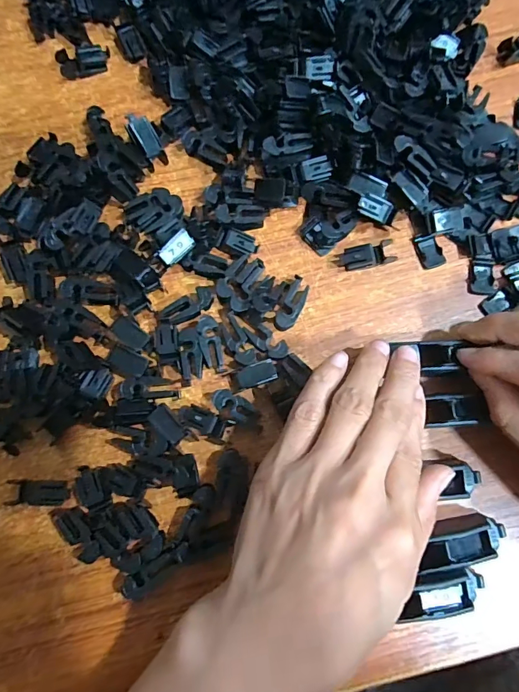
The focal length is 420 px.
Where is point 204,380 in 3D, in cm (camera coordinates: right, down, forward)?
(-2.9, 1.8, 22.3)

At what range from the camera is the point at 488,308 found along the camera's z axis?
23.0 centimetres

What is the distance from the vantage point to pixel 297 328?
228 millimetres

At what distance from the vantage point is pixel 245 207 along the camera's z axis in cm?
22.9

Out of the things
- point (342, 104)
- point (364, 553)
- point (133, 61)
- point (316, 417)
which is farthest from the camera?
point (133, 61)

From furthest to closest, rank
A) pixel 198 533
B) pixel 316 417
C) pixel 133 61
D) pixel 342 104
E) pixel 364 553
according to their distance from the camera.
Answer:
1. pixel 133 61
2. pixel 342 104
3. pixel 198 533
4. pixel 316 417
5. pixel 364 553

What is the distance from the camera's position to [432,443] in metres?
0.219

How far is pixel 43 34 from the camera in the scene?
0.844 ft

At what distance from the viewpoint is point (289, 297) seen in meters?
0.222

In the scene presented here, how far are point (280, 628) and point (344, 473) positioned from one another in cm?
5.7

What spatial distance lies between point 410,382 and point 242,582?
0.108 m

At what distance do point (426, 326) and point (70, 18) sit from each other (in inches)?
10.75

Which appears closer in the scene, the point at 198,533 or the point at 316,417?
the point at 316,417

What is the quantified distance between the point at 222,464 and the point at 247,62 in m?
0.224

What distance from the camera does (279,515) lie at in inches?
6.24

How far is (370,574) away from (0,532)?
0.580 ft

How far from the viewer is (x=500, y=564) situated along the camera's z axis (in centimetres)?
21.2

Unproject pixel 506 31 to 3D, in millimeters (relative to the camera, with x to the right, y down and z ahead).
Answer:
(154, -196, 264)

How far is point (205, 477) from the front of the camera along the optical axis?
212 mm

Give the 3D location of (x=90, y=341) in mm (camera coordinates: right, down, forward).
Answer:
(-90, -2, 224)

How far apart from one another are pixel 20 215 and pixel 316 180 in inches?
6.33

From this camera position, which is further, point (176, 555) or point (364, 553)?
point (176, 555)
